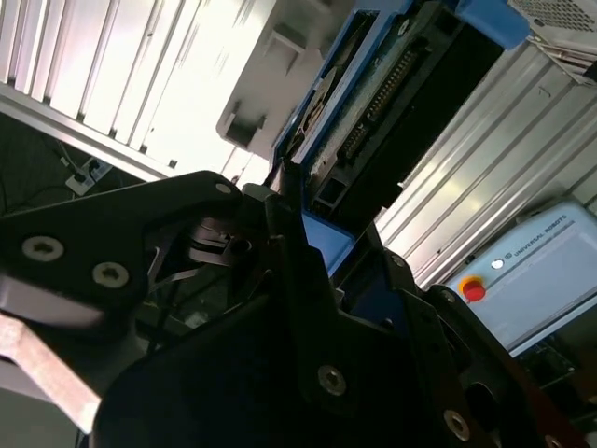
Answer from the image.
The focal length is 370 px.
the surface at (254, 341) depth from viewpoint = 7.5 centimetres
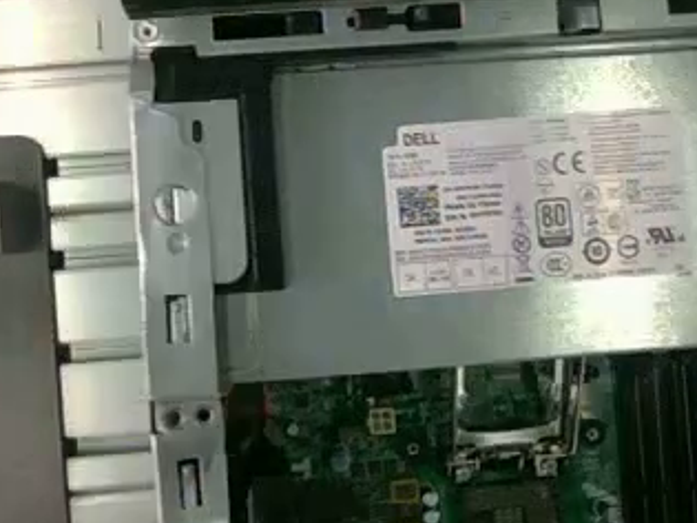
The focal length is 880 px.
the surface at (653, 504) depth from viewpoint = 38.5 centimetres
